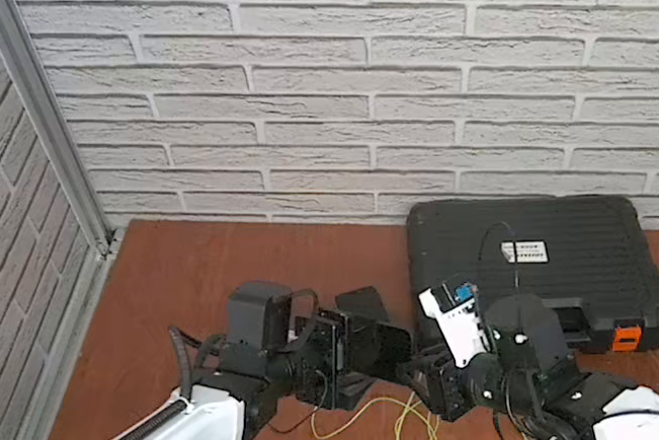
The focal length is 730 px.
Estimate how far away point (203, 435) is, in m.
0.605
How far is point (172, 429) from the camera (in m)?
0.577
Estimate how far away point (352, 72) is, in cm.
104.1
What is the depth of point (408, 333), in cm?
86.1
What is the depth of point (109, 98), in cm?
107.3
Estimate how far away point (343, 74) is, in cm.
104.4
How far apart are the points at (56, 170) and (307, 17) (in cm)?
46.3
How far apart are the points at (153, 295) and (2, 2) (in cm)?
44.6
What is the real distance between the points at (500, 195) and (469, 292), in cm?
49.6
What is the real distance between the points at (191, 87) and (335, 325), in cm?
47.0
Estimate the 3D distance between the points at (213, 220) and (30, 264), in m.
0.290
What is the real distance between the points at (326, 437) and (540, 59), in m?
0.599
